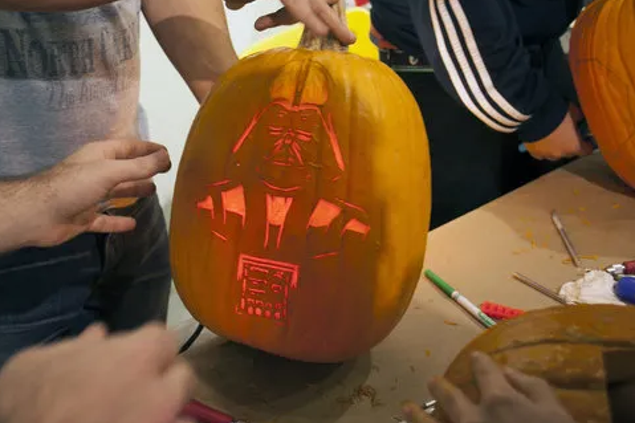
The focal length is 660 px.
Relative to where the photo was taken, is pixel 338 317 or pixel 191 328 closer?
pixel 338 317

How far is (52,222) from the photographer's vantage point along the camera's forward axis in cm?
82

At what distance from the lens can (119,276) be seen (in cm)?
109

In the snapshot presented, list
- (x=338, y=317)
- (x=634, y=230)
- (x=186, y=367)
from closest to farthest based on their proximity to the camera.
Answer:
(x=186, y=367)
(x=338, y=317)
(x=634, y=230)

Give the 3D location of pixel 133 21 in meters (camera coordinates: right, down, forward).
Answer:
(-0.29, -0.29, 1.03)

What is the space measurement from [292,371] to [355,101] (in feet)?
1.23

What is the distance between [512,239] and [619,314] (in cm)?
59

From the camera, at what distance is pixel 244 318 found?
871mm

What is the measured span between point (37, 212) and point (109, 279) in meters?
0.28

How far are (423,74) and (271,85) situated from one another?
3.06 ft

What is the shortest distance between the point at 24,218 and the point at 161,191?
1.49 m

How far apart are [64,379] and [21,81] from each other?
0.59 m

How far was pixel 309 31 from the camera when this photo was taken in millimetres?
899

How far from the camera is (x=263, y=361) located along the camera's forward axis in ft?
3.05

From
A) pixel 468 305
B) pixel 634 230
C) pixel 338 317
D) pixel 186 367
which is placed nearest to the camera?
pixel 186 367

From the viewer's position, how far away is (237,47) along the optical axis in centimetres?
257

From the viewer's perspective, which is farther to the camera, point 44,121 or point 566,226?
point 566,226

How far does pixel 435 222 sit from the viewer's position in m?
1.81

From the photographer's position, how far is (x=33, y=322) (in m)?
0.98

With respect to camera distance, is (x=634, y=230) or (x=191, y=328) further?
(x=634, y=230)

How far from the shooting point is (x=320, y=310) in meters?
0.85

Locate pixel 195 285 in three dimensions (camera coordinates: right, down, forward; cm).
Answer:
(-17, 10, 91)

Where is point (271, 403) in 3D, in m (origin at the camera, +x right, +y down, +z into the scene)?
(-0.06, 0.25, 0.85)
